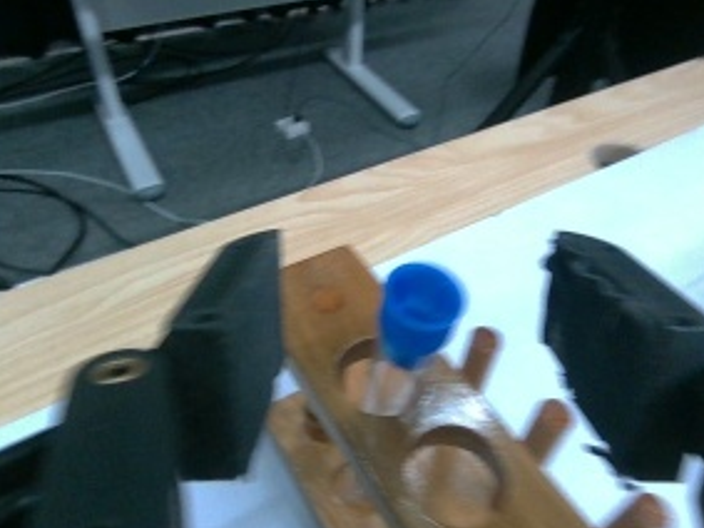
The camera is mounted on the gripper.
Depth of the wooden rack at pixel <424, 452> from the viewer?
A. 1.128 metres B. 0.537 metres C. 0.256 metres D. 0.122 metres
D.

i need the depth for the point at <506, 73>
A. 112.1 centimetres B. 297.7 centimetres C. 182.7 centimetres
C.

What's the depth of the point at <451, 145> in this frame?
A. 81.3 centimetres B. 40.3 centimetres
B.

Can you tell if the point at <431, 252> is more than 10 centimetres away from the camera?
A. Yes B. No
A.

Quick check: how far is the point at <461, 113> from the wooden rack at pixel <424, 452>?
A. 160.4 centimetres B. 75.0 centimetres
A.

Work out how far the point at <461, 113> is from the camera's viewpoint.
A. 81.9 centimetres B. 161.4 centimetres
B.

